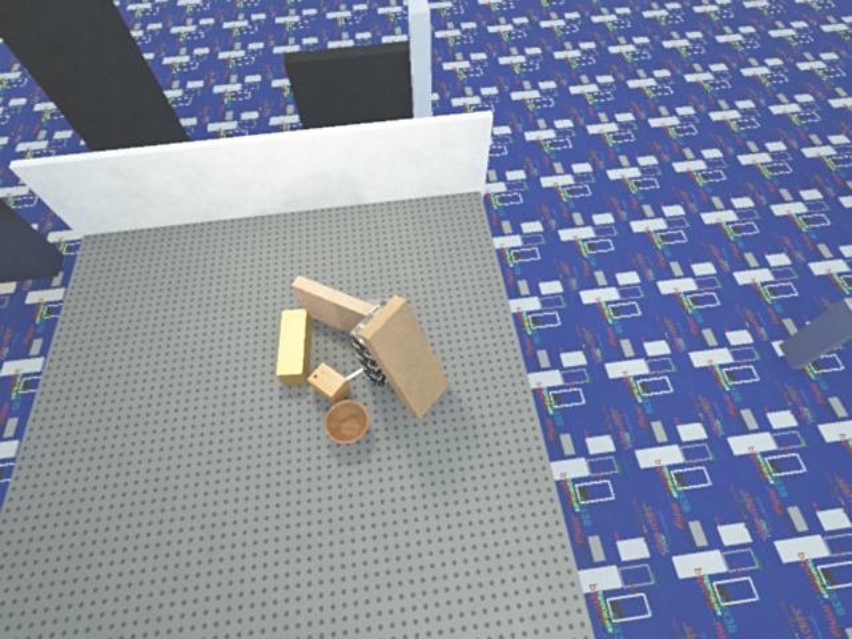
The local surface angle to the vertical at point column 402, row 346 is 23°.
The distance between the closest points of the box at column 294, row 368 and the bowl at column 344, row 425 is 9.2 centimetres.
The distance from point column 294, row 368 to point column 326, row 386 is 8.0 centimetres.
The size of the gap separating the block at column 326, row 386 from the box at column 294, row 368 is 1.6 centimetres.
